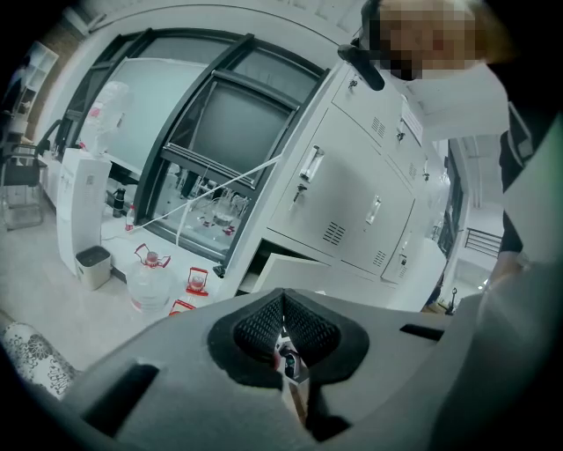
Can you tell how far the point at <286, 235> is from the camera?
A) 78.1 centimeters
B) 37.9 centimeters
B
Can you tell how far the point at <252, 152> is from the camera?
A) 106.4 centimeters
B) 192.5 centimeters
A
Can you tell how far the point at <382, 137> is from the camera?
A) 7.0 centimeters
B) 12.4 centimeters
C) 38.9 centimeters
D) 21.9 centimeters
C
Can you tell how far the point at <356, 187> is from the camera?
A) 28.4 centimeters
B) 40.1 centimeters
B
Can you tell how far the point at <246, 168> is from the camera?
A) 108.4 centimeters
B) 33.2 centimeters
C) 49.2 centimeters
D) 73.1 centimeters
A
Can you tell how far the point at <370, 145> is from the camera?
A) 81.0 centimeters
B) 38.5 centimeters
B
